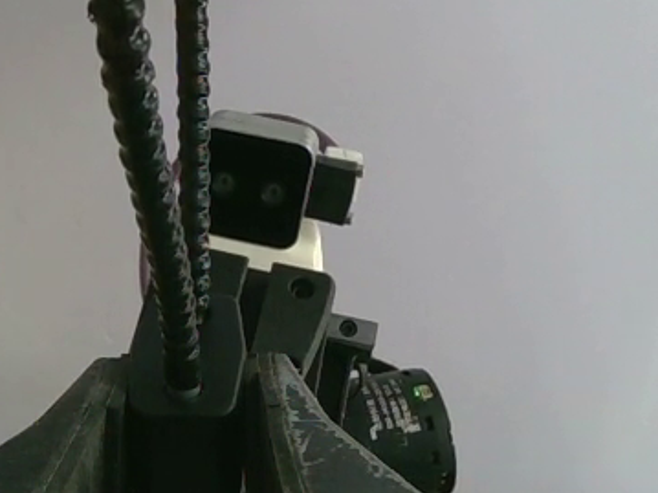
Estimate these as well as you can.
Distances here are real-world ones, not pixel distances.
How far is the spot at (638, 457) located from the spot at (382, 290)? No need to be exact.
314 mm.
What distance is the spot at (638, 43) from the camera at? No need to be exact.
788 mm.
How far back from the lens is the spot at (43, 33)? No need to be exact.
709 mm.
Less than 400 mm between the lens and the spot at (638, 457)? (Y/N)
N.
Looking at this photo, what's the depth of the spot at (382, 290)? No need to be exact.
777 mm.
